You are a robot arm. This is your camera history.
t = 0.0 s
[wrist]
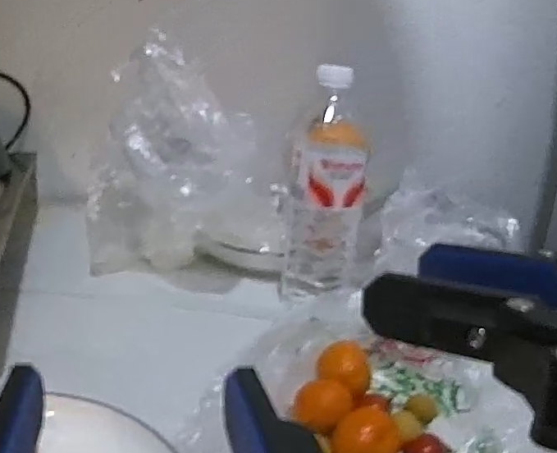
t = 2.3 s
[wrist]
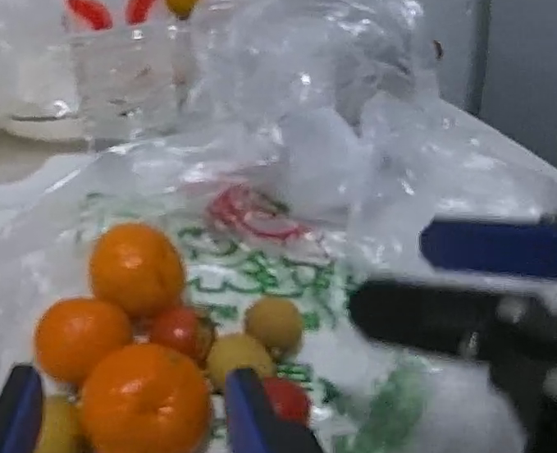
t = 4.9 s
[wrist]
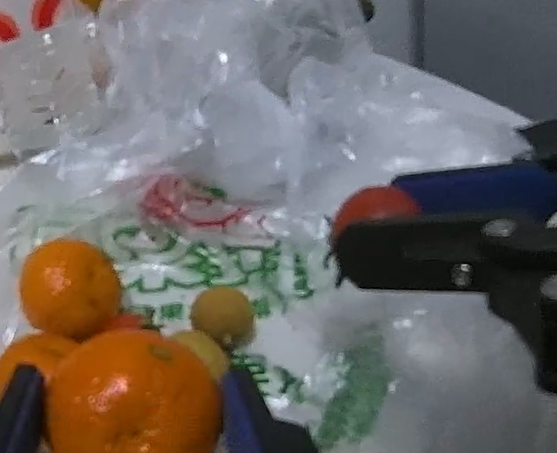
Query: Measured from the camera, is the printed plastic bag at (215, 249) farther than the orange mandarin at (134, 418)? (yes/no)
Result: yes
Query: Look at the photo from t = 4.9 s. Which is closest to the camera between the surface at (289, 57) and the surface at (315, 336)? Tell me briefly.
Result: The surface at (315, 336) is closer to the camera.
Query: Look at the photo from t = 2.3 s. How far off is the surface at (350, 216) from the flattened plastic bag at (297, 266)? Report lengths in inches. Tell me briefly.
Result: It's about 1.4 in.
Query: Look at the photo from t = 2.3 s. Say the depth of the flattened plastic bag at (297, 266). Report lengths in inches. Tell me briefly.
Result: 9.9 in from the camera.
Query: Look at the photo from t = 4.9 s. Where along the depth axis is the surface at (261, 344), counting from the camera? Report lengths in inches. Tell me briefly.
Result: Roughly 8.0 in from the viewpoint.
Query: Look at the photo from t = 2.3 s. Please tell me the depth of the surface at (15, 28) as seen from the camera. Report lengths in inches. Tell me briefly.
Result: The depth is 10.7 in.
